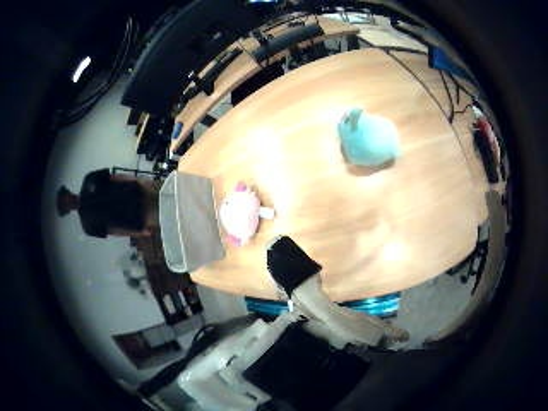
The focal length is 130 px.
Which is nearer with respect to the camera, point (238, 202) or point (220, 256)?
point (238, 202)

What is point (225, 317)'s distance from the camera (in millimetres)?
1581

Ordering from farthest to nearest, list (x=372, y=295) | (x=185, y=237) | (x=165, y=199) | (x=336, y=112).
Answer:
1. (x=165, y=199)
2. (x=185, y=237)
3. (x=336, y=112)
4. (x=372, y=295)

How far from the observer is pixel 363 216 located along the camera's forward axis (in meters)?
0.247

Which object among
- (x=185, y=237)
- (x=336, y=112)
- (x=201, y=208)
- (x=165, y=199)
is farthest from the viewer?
(x=165, y=199)

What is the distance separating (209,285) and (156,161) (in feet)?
8.538

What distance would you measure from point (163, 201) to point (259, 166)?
48.0 cm

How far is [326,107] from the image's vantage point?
0.950 feet

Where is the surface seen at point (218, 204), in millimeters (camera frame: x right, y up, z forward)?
(-208, -9, 483)

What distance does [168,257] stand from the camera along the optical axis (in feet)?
1.421

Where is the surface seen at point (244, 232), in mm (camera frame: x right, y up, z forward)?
(-70, -75, 318)

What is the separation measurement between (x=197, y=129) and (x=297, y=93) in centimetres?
273.8

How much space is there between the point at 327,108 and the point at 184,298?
3050 mm

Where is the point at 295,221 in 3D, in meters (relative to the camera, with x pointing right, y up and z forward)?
(0.060, -0.050, 0.328)

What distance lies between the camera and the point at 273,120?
1.225ft

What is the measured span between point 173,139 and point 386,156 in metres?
1.081

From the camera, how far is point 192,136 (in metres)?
2.256

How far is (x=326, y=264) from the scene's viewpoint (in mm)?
283

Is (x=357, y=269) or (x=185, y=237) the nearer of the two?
(x=357, y=269)

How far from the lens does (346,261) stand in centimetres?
25.9

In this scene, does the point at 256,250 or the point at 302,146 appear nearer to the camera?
the point at 302,146

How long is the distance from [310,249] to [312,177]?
0.585 feet

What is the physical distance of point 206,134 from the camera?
22.59 inches
